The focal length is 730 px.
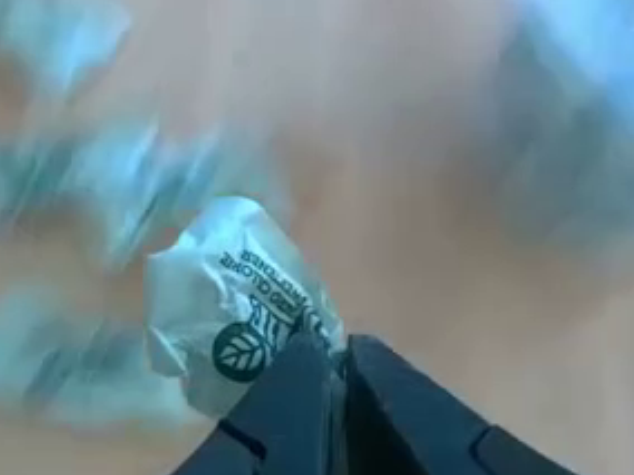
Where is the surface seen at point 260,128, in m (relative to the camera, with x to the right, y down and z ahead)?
(-0.017, -0.031, 0.210)

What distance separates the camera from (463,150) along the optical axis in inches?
8.62

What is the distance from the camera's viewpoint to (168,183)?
0.185 meters

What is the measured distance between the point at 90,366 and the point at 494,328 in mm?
104

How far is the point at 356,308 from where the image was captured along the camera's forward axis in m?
0.191

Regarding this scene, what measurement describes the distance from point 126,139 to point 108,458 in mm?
81

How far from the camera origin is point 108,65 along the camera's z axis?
0.210 meters

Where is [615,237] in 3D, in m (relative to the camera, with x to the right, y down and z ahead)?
(0.085, 0.000, 0.213)

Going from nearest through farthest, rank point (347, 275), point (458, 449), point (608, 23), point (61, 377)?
point (458, 449)
point (608, 23)
point (61, 377)
point (347, 275)

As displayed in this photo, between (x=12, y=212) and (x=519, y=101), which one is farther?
(x=519, y=101)

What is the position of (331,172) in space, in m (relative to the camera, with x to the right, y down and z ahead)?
(0.004, -0.018, 0.208)

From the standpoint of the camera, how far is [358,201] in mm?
205

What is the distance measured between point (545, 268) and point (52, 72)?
0.487ft

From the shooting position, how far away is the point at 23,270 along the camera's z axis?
179 millimetres

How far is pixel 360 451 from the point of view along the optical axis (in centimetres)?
9.3

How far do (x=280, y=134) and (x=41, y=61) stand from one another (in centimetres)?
7.0

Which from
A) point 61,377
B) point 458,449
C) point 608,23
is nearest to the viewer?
point 458,449

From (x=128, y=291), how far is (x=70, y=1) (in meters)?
0.093

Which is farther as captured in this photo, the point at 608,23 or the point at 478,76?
the point at 478,76

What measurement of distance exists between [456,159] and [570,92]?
64 mm

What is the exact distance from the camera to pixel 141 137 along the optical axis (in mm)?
194

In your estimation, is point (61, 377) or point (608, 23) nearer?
point (608, 23)

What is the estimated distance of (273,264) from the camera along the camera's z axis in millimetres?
116
